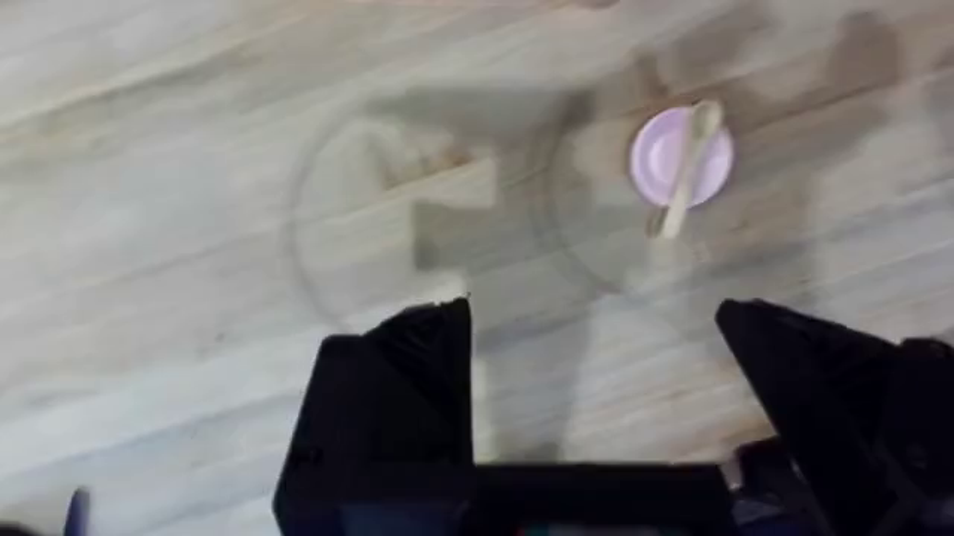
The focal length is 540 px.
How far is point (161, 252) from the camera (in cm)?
44.3
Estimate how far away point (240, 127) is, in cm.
42.5
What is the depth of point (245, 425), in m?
0.476
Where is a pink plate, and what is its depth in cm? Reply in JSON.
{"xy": [658, 146], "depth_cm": 43.5}
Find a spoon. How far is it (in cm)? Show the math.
Location: (664, 225)
Edges: (660, 236), (713, 99)
Span in pixels = sqrt((713 - 660)^2 + (236 - 99)^2) = 147 px
Actual span ≈ 11.1 cm
Depth = focal length * actual span / span in pixels = 540 * 11.1 / 147 = 40.8 cm
